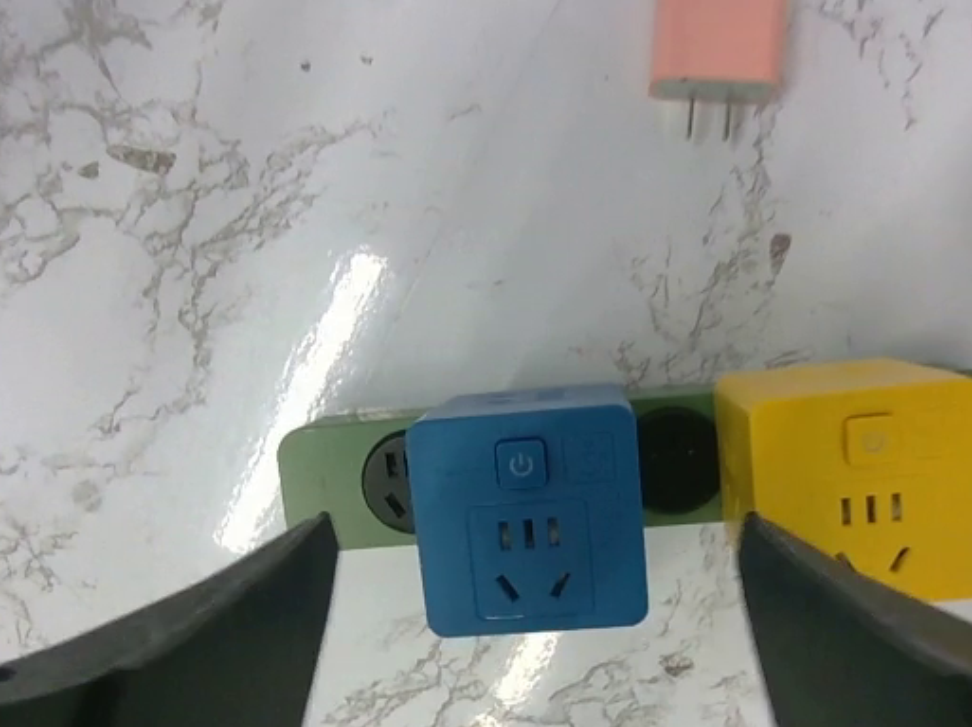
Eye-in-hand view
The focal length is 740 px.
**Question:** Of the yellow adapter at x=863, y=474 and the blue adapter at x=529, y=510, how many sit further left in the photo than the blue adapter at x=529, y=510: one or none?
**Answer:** none

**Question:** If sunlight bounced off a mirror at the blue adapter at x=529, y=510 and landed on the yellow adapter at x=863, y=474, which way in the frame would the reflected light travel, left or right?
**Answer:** right

